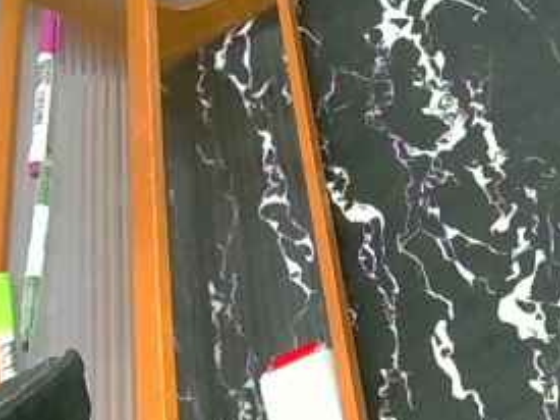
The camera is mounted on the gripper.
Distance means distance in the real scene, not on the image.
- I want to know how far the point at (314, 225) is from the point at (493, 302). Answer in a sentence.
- The point at (314, 225) and the point at (493, 302) sit about 13.2 cm from each other.
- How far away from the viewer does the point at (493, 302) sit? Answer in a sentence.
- In camera coordinates, the point at (493, 302) has a depth of 48.1 cm.
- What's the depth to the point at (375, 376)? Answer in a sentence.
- The distance from the camera to the point at (375, 376) is 50.0 cm.
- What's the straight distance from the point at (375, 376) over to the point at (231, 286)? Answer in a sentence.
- The point at (375, 376) and the point at (231, 286) are 14.1 cm apart.
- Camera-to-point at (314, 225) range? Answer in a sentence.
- Along the camera's viewing axis, the point at (314, 225) is 54.3 cm out.
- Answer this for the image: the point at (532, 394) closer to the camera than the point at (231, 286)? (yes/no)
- yes
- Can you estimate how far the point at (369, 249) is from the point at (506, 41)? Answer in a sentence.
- Measured in 3D, the distance from the point at (506, 41) to the point at (369, 249) is 17.4 cm.
